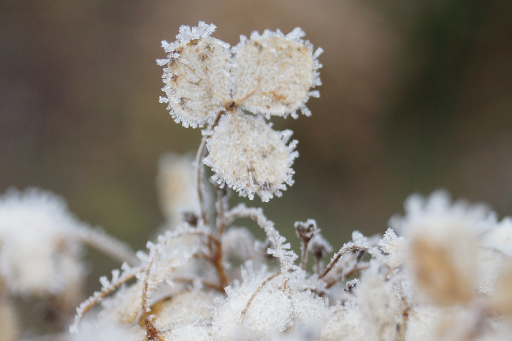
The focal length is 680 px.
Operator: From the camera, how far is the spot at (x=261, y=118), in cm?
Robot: Approximately 8.2 centimetres.
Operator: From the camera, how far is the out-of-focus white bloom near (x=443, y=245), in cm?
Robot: Approximately 6.2 centimetres.
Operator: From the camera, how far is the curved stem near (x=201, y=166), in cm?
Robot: Approximately 8.8 centimetres.
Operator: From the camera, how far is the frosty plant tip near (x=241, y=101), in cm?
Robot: Approximately 8.1 centimetres.
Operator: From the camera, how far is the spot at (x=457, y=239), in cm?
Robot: Approximately 6.1 centimetres.
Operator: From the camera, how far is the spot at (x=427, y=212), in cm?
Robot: Approximately 6.3 centimetres.
